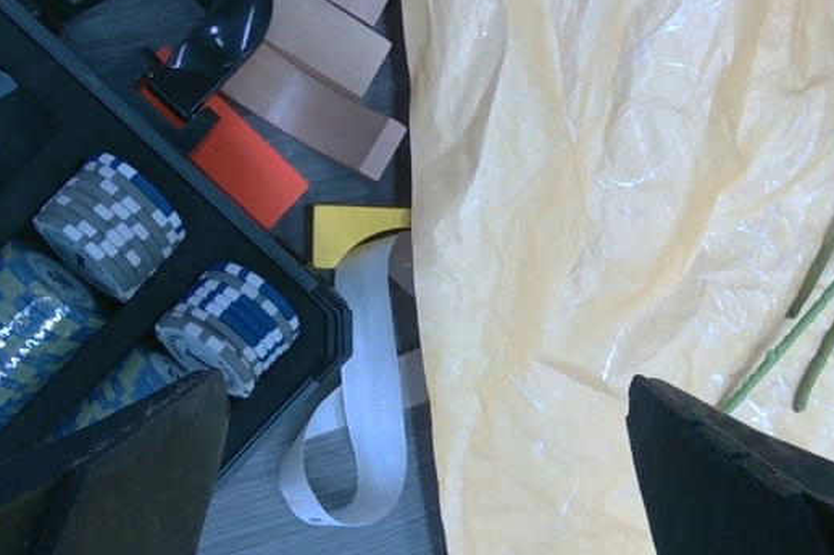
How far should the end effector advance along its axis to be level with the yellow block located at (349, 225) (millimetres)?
117 mm
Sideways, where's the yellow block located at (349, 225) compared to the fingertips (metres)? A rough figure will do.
Left by 0.03 m
